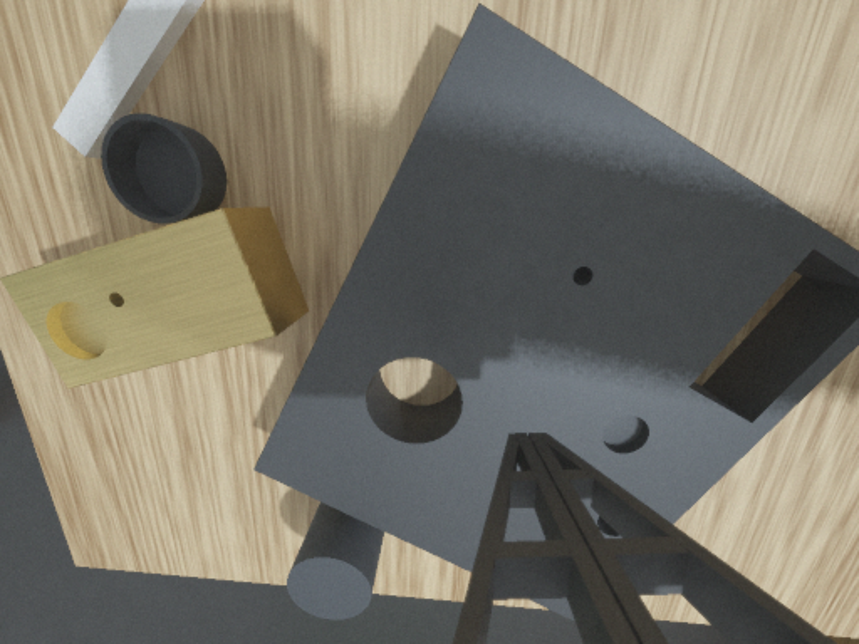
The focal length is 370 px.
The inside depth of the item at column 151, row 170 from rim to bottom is 0.5 inches.
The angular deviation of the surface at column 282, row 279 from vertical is 0 degrees.
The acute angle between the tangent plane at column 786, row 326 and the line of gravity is 0 degrees.
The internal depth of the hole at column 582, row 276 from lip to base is 0.5 inches.
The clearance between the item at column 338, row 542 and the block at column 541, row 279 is 0.5 inches.
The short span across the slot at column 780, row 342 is 1.2 inches.
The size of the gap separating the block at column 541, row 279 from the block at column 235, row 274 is 0.5 inches.
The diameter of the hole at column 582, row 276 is 0.3 inches.
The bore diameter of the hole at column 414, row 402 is 1.5 inches.
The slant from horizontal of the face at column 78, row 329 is 0 degrees.
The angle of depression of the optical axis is 72 degrees.
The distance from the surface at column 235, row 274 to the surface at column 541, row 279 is 4.2 inches.
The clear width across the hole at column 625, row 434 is 0.7 inches.
